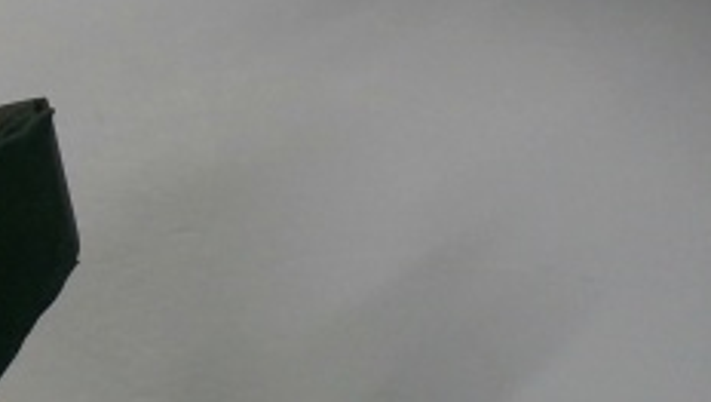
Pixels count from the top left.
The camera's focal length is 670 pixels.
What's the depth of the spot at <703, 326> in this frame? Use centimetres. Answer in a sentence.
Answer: I'd estimate 18.9 centimeters.
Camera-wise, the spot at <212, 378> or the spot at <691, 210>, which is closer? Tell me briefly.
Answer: The spot at <212, 378>, by the look of it.
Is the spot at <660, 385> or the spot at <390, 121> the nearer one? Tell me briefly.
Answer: Should be the spot at <660, 385>.
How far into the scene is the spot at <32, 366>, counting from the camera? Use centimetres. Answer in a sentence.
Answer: It's about 17.4 centimeters away.
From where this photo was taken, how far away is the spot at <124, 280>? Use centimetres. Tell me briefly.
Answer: About 18.9 centimeters.
